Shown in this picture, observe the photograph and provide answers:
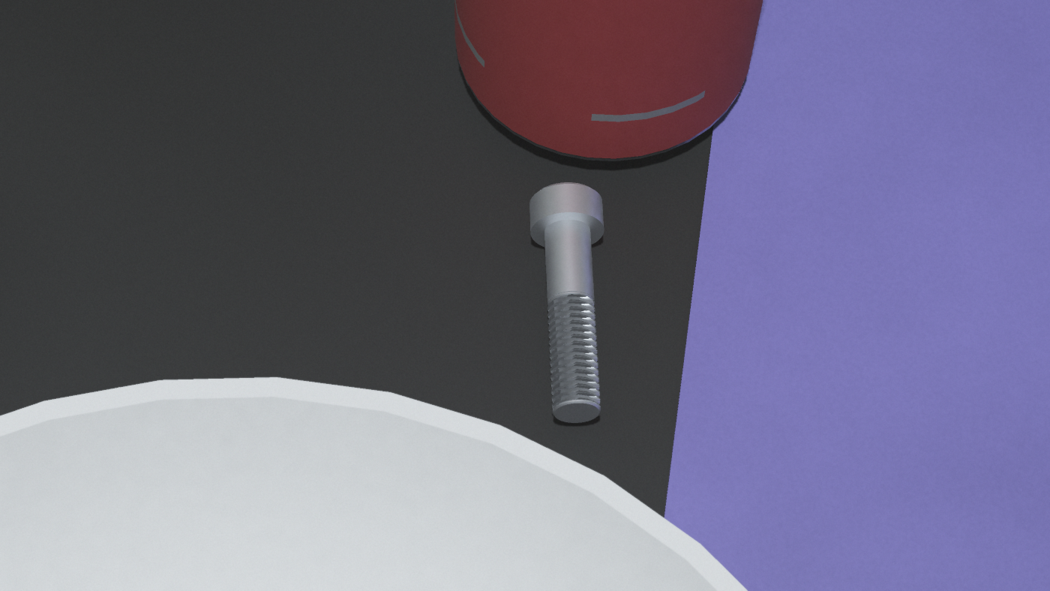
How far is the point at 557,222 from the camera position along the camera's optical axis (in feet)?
1.079

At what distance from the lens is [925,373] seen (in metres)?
0.327

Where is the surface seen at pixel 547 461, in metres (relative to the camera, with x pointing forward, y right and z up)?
(0.266, 0.003, -0.022)

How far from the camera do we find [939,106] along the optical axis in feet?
1.158

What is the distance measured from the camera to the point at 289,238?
338mm

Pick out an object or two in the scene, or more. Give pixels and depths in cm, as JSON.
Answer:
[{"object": "bolt", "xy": [570, 293], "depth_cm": 32.2}]

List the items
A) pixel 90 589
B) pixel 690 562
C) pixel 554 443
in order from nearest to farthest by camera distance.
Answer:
pixel 690 562
pixel 90 589
pixel 554 443

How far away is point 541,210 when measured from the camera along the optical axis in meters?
0.329

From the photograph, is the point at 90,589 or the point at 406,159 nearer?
the point at 90,589

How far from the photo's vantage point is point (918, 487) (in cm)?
31.6

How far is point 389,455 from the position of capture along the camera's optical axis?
0.273 m

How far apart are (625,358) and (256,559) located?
0.250ft

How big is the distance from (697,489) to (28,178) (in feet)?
0.417

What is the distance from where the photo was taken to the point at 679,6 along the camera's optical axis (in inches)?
12.03

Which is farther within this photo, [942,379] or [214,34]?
[214,34]

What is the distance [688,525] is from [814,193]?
6.7 cm

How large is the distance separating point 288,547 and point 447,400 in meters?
0.050

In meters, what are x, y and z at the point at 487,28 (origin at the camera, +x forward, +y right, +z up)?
(0.325, -0.006, 0.044)
